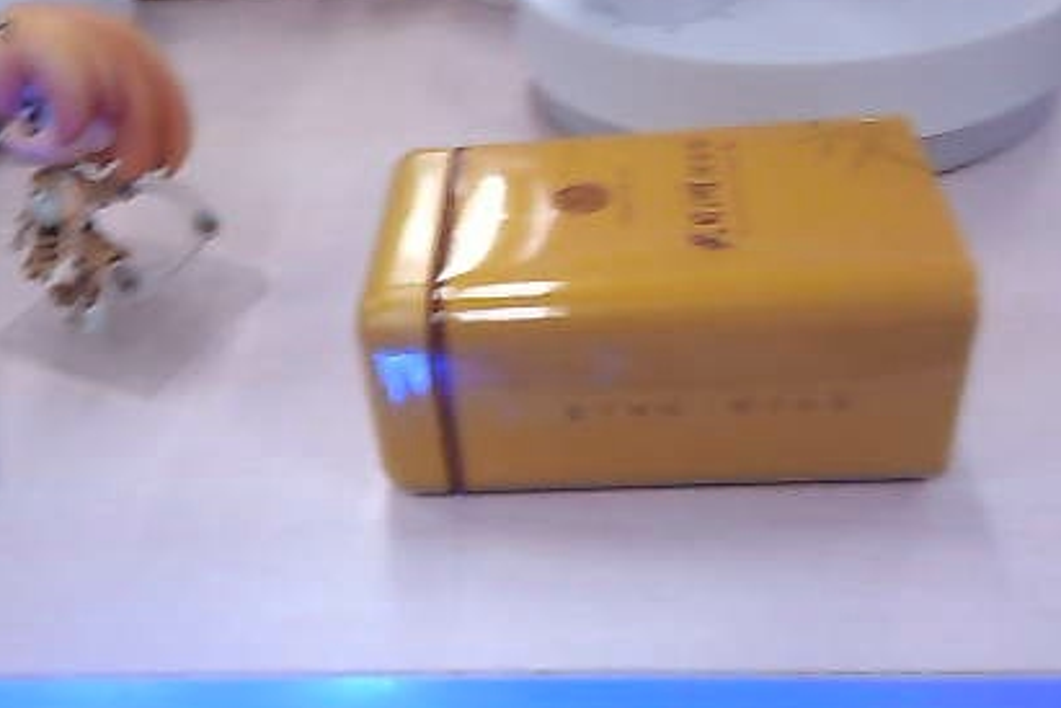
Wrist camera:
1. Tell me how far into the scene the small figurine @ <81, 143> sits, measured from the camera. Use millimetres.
320 millimetres
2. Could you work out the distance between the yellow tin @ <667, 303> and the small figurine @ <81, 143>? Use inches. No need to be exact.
7 inches
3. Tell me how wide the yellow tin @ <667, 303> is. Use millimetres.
89 millimetres
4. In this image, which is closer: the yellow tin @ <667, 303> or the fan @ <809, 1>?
the yellow tin
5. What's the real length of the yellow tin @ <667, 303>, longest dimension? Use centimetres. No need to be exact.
13 centimetres
